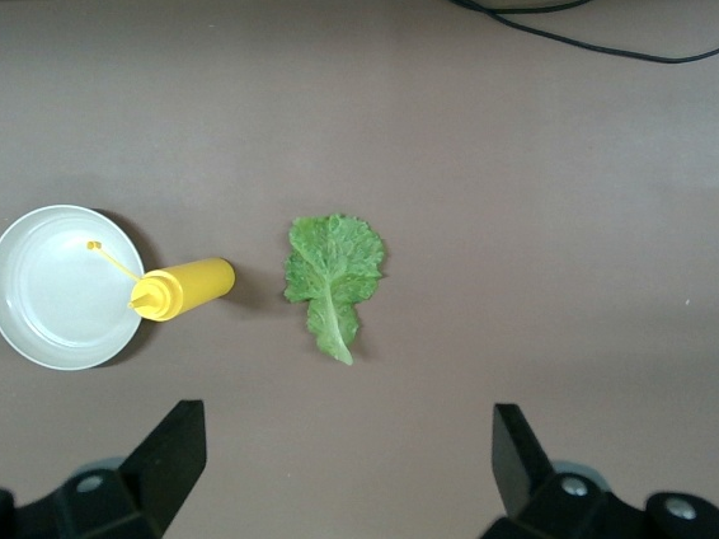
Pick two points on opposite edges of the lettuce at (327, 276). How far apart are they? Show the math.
Actual size ≈ 13.9 cm
Endpoints: (309, 331), (348, 216)
Size in the image = √((348 − 309)² + (331 − 216)²) = 121 px
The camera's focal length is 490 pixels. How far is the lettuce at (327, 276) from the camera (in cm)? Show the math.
Depth = focal length × actual size ÷ size in the image = 490 × 13.9 ÷ 121 = 56.3 cm
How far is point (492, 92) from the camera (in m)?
0.559
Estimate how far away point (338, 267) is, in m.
0.561
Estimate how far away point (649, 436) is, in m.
0.564
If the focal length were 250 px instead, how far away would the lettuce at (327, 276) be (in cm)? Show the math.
Depth = focal length × actual size ÷ size in the image = 250 × 13.9 ÷ 121 = 28.7 cm
